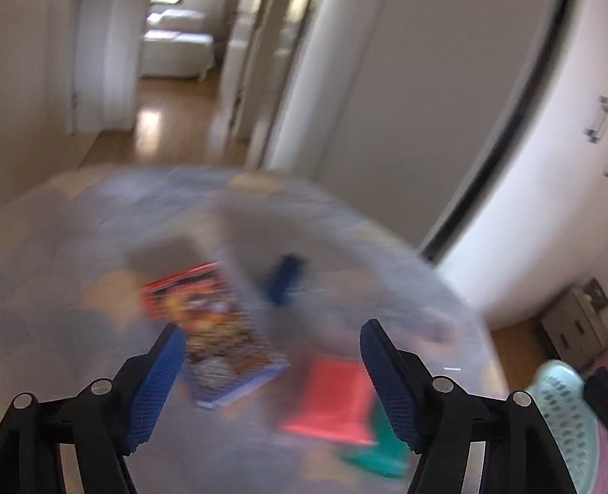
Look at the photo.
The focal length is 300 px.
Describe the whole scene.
A blurry indoor view shows a rounded table with a pale patterned covering and a few colourful items on it, seen past two black gripper fingers. Behind the table, pale walls and a doorway lead to a shiny wooden floor and a brighter room. A pale green basket-like item is partly visible at the right edge.
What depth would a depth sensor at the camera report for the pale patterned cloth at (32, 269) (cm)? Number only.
16.5
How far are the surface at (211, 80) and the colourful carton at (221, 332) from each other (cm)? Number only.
379.5
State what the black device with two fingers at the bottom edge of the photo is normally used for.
Gripping and picking up objects.
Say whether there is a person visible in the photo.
No, nobody is visible.
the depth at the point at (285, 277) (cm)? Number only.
21.8
